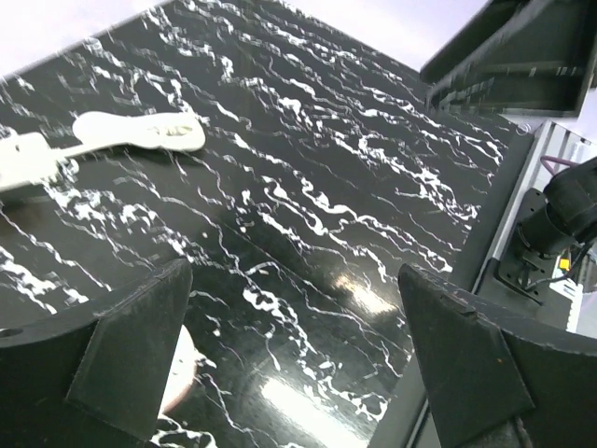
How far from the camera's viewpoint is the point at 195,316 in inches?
16.08

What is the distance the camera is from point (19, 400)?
59 mm

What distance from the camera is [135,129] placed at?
0.49 metres

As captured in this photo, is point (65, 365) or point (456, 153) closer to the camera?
point (65, 365)

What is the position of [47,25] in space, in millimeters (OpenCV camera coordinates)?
(-402, -321, 573)

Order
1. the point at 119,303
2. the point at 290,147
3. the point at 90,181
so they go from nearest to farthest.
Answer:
the point at 119,303 → the point at 90,181 → the point at 290,147

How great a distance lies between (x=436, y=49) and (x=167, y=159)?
1.842 ft

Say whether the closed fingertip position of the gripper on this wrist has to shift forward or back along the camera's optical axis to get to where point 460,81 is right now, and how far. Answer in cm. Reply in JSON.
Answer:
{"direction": "forward", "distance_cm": 6.4}

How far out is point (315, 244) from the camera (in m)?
0.48

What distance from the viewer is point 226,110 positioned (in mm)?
585

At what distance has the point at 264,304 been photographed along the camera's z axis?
16.85 inches

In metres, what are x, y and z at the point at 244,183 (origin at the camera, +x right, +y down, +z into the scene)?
(-0.078, -0.062, 0.515)

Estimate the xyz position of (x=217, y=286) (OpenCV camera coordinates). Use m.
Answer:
(-0.097, 0.069, 0.431)

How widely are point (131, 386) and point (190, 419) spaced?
0.30 m

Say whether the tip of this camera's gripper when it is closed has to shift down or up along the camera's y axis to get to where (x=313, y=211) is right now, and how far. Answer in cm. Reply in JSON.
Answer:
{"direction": "up", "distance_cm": 4.2}

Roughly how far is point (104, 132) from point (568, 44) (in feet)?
1.67

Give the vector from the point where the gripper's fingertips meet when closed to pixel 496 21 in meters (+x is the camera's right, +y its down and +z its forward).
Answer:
(0.150, -0.175, 0.122)

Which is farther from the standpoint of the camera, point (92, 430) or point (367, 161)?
point (367, 161)

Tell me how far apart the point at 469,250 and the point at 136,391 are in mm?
506

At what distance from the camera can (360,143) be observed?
0.59m

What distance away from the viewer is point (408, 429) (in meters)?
0.39

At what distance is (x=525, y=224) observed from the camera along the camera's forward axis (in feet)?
1.71

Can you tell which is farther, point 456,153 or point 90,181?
point 456,153

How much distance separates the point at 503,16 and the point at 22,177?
21.34 inches

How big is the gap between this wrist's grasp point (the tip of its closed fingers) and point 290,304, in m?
0.29

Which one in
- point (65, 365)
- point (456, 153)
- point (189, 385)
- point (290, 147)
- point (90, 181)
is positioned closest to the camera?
point (65, 365)

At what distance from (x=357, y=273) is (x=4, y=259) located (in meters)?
0.41
